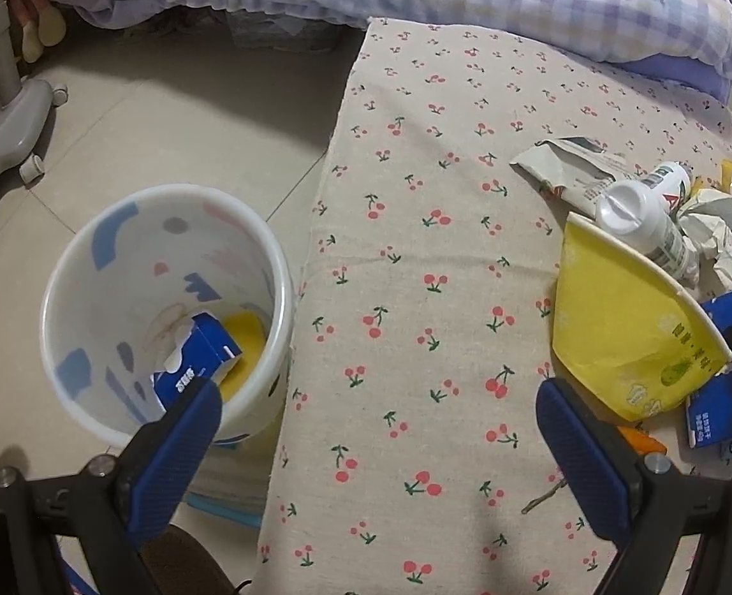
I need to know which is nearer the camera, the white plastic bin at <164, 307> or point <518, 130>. Point <518, 130>
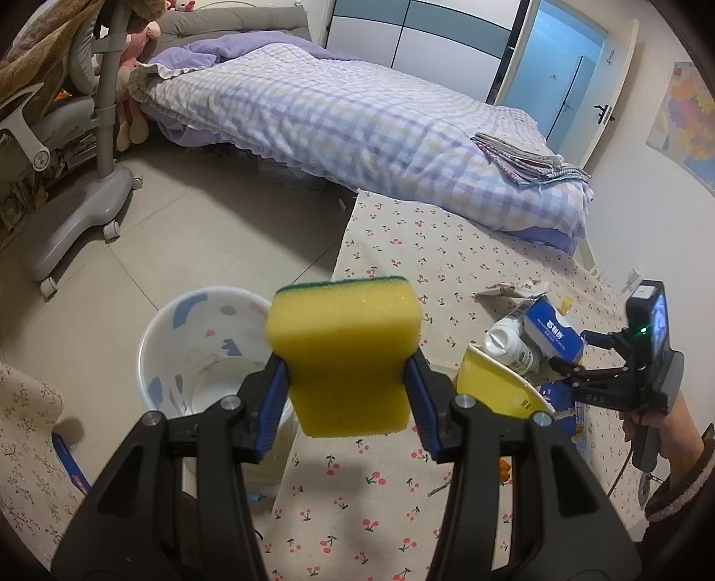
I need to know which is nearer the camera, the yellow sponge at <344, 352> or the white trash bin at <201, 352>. The yellow sponge
